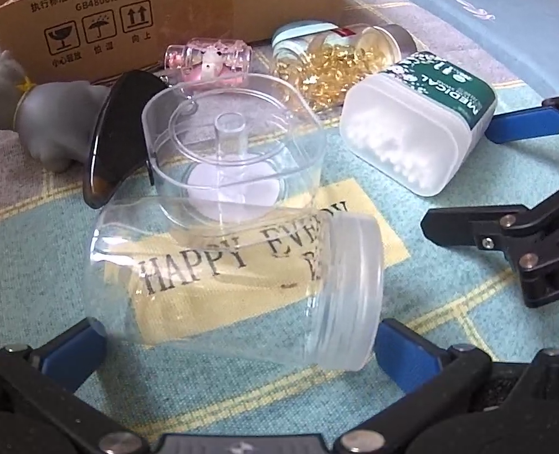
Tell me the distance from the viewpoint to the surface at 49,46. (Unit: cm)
20.6 cm

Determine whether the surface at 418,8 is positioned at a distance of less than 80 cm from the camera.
Yes

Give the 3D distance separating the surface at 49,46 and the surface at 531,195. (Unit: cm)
30.6 cm

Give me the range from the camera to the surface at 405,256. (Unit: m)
0.183 m

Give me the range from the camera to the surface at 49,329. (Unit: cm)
14.5 cm

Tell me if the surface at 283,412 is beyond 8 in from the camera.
No

